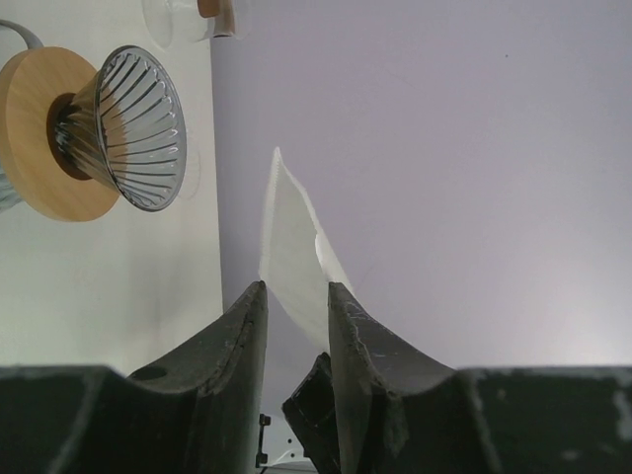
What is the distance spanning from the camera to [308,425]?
0.879 ft

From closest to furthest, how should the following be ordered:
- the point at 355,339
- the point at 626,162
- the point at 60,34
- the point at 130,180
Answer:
1. the point at 355,339
2. the point at 130,180
3. the point at 60,34
4. the point at 626,162

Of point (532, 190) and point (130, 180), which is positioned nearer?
point (130, 180)

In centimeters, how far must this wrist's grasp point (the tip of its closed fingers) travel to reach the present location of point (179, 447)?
9.8

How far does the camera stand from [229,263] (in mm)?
905

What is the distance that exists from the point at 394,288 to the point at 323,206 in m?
0.22

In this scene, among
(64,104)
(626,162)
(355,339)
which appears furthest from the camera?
(626,162)

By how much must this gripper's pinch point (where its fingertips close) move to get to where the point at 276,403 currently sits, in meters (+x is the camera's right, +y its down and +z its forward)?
(-0.081, 0.344, 0.768)

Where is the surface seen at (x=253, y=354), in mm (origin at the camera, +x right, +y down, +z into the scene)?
(-15, 27, 99)

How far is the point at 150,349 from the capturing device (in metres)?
0.58

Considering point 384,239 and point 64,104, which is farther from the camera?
point 384,239

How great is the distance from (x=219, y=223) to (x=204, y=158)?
168mm

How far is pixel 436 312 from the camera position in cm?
84.8

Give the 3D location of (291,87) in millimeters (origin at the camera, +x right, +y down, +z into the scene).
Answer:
(-50, -302, 855)

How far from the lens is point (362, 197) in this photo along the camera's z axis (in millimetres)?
852

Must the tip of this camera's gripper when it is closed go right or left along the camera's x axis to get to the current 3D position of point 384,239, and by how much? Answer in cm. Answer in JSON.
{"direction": "right", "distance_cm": 14.3}

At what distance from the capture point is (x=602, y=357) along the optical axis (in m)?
0.81

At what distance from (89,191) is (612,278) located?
2.852 ft

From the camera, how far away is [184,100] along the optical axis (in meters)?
0.70

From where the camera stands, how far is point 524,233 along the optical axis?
31.87 inches

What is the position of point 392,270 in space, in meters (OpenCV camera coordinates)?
(0.152, 0.066, 0.855)

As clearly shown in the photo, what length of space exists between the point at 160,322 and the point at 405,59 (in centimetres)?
64.6

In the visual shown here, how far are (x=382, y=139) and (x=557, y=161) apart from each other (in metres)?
0.32

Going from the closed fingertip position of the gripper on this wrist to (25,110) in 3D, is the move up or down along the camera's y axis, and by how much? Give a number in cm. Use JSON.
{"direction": "up", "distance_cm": 9.6}

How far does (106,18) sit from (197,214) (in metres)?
0.34

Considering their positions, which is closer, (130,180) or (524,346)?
(130,180)

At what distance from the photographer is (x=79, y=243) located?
0.44 m
